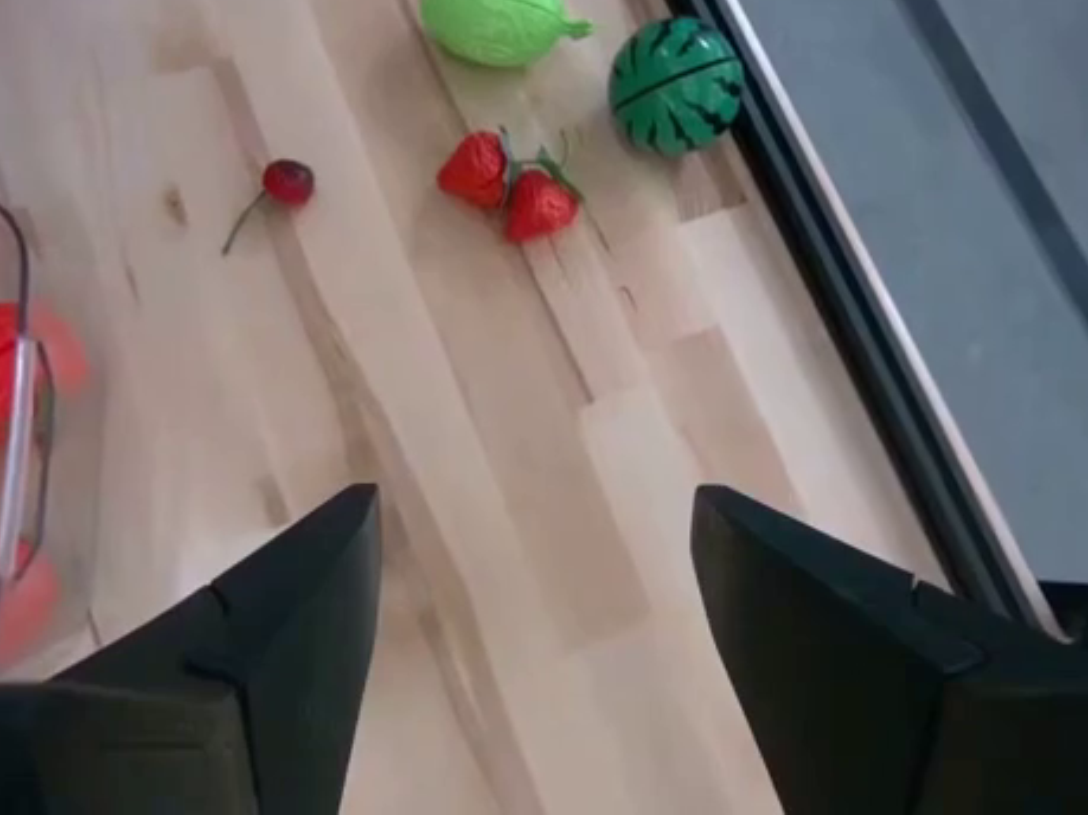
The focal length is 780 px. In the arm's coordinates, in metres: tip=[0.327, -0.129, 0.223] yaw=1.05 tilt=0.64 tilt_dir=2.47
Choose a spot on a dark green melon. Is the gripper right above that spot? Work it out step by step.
Dark green melon: at (672, 86)
Going straight down, the gripper lands at: (448, 573)
Error right in the image ≈ 0.092 m
Error up in the image ≈ 0.211 m
Image right, in the arm's axes = (cos(yaw), sin(yaw)) = (cos(1.05), sin(1.05)) = (0.498, 0.867)
Image up, in the arm's axes = (-sin(yaw), cos(yaw)) = (-0.867, 0.498)
Move = error right · image right + error up · image up = 0.092 · (0.498, 0.867) + 0.211 · (-0.867, 0.498) = (-0.137, 0.185) m
Goal = tip + move = (0.327, -0.129) + (-0.137, 0.185) = (0.190, 0.056) m
Length of the move = √((-0.137)² + 0.185²) = 0.230 m
Lined up (within 0.02 m)? 0.230 ≥ 0.02, so no
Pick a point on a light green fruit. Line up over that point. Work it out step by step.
Light green fruit: at (498, 10)
Going straight down, the gripper lands at: (448, 573)
Error right in the image ≈ 0.015 m
Error up in the image ≈ 0.249 m
Image right, in the arm's axes = (cos(yaw), sin(yaw)) = (cos(1.05), sin(1.05)) = (0.498, 0.867)
Image up, in the arm's axes = (-sin(yaw), cos(yaw)) = (-0.867, 0.498)
Move = error right · image right + error up · image up = 0.015 · (0.498, 0.867) + 0.249 · (-0.867, 0.498) = (-0.208, 0.137) m
Goal = tip + move = (0.327, -0.129) + (-0.208, 0.137) = (0.119, 0.008) m
Length of the move = √((-0.208)² + 0.137²) = 0.249 m
Lined up before the move (within 0.02 m)? 0.249 ≥ 0.02, so no
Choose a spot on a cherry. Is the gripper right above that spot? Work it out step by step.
Cherry: at (283, 185)
Going straight down, the gripper lands at: (448, 573)
Error right in the image ≈ -0.079 m
Error up in the image ≈ 0.167 m
Image right, in the arm's axes = (cos(yaw), sin(yaw)) = (cos(1.05), sin(1.05)) = (0.498, 0.867)
Image up, in the arm's axes = (-sin(yaw), cos(yaw)) = (-0.867, 0.498)
Move = error right · image right + error up · image up = -0.079 · (0.498, 0.867) + 0.167 · (-0.867, 0.498) = (-0.184, 0.015) m
Goal = tip + move = (0.327, -0.129) + (-0.184, 0.015) = (0.143, -0.114) m
Length of the move = √((-0.184)² + 0.015²) = 0.185 m
Lined up (within 0.02 m)? 0.185 ≥ 0.02, so no
